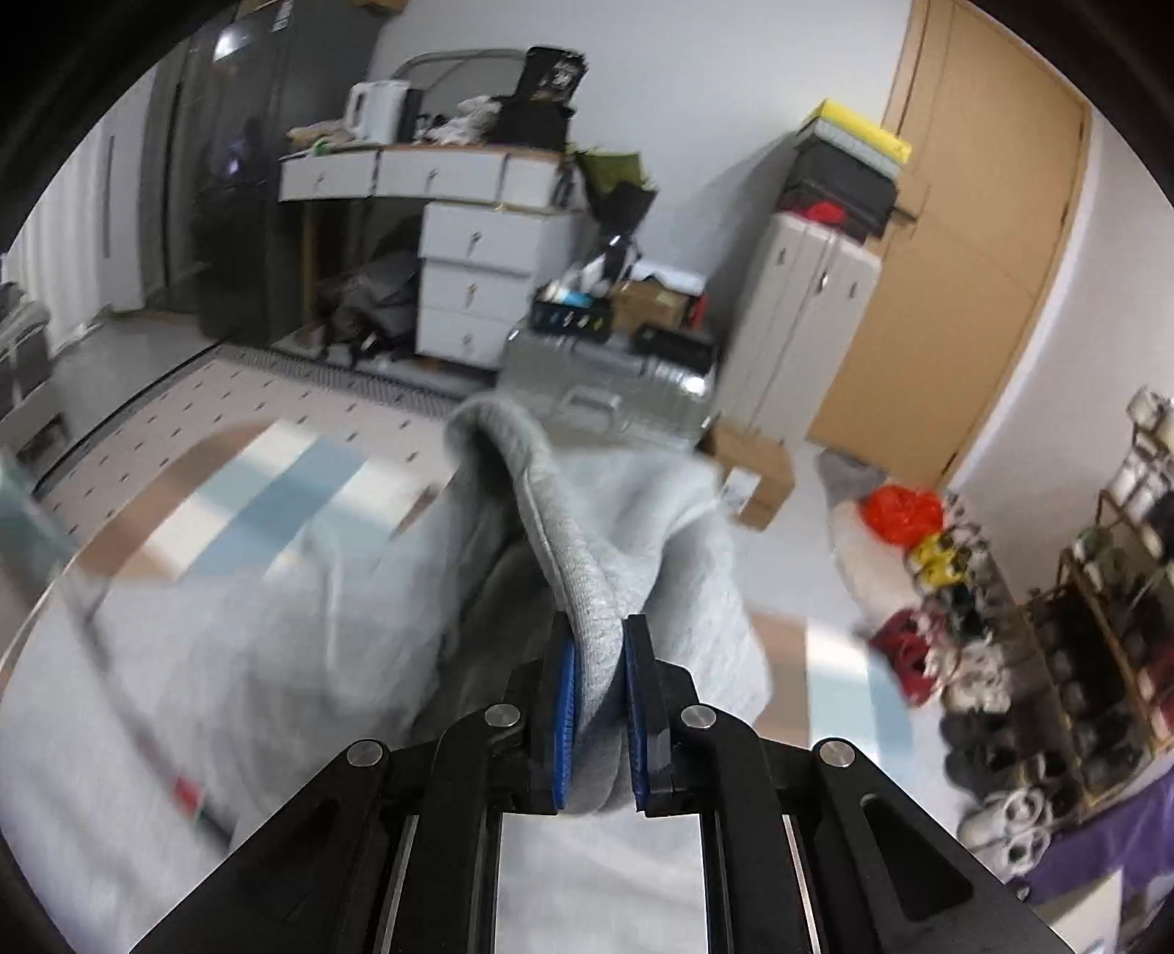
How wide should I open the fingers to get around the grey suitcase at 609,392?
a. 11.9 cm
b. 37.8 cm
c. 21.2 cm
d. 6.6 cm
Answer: c. 21.2 cm
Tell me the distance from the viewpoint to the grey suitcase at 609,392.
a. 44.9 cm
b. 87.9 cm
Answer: b. 87.9 cm
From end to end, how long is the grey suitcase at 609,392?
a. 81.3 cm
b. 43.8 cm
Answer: b. 43.8 cm
